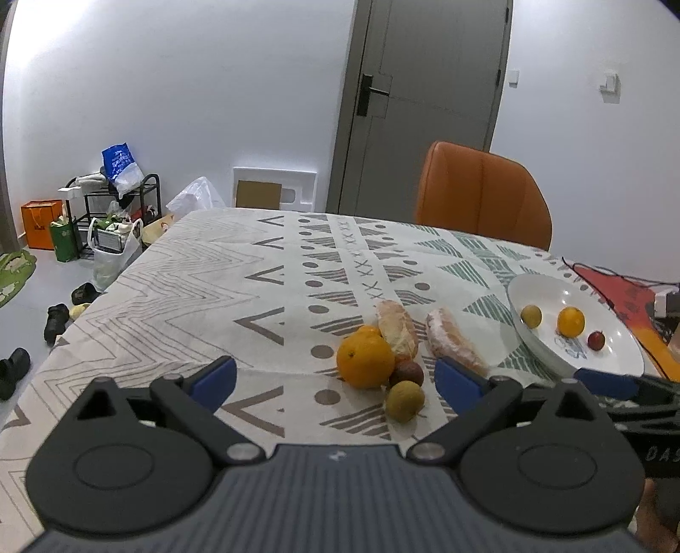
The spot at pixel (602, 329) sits 30 centimetres from the camera.
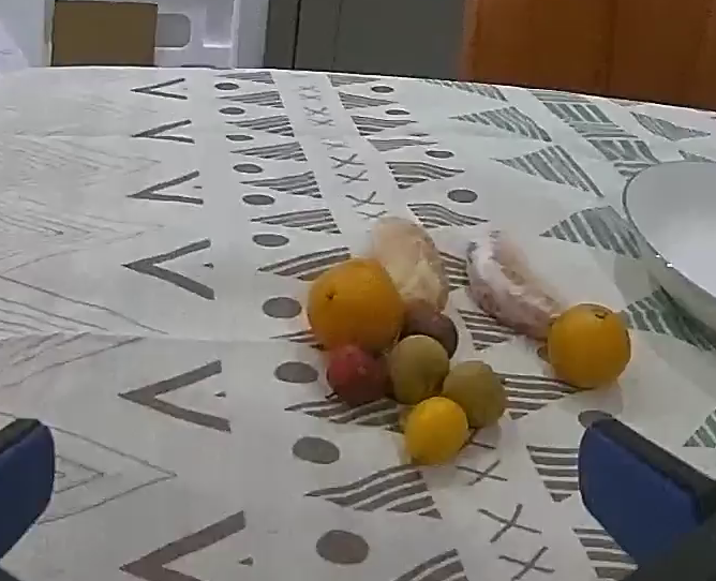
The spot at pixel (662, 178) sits 47 centimetres from the camera.
